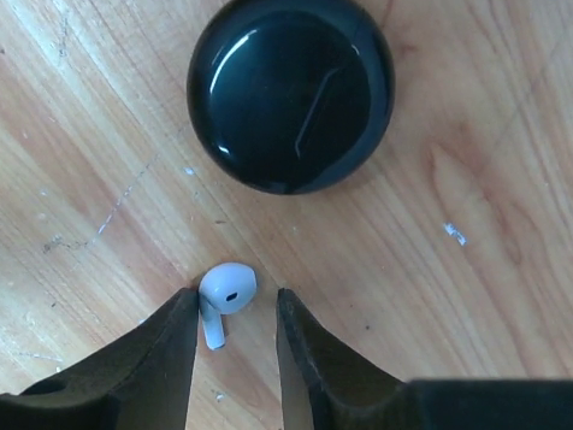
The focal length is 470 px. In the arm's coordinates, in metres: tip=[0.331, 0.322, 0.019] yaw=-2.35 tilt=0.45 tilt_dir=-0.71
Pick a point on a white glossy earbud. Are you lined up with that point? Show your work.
White glossy earbud: pixel (229, 284)
Spot straight below the gripper: (236, 300)
Offset right in the image ~ -0.002 m
Offset up in the image ~ 0.006 m
Image right, in the arm's axes = (cos(yaw), sin(yaw)) = (cos(-2.35), sin(-2.35)) = (-0.703, -0.711)
Image up, in the arm's axes = (-sin(yaw), cos(yaw)) = (0.711, -0.703)
Move = offset right * image right + offset up * image up = -0.002 * (-0.703, -0.711) + 0.006 * (0.711, -0.703) = (0.006, -0.003) m
Target = tip + move = (0.331, 0.322) + (0.006, -0.003) = (0.337, 0.319) m
Distance to move = sqrt(0.006**2 + (-0.003)**2) = 0.007 m
Lined up (within 0.02 m)? 0.007 < 0.02, so yes
